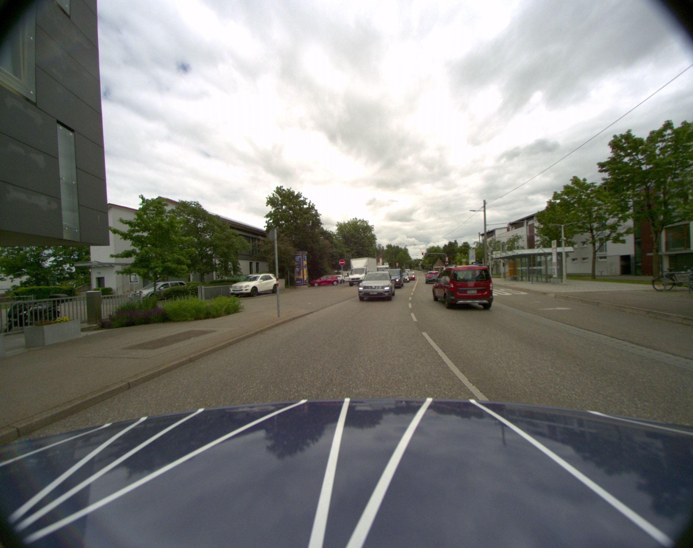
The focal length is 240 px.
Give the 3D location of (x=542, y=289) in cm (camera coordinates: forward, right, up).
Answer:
(1467, 1176, -75)

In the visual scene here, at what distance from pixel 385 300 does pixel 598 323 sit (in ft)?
28.9

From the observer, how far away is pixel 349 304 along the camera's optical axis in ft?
41.1

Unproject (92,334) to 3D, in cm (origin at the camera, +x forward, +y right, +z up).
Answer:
(826, -868, -195)

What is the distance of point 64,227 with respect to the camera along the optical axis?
6.79 m

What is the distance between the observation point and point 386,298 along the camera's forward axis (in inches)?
583

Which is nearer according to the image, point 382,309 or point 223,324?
point 223,324

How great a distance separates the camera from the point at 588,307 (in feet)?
30.1

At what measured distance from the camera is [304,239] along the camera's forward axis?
3039 centimetres

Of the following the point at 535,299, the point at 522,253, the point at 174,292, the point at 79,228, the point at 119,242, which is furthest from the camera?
the point at 522,253

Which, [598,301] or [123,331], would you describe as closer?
[123,331]

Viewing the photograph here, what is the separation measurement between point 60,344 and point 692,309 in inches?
706

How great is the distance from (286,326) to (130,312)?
20.7 ft

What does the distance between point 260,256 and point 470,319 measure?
2507cm

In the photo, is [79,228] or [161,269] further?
[161,269]

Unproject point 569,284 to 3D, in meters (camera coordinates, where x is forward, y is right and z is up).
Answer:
(15.90, 14.51, -0.53)

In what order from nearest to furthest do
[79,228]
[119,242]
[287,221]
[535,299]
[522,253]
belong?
1. [79,228]
2. [119,242]
3. [535,299]
4. [522,253]
5. [287,221]

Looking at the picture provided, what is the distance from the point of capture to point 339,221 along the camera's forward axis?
73.7 m

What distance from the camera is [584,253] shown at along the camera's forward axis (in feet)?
113

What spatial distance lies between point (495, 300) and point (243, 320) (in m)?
8.99

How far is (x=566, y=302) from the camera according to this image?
10.6 metres

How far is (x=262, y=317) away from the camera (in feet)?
31.2

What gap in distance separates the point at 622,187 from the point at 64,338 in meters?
31.5
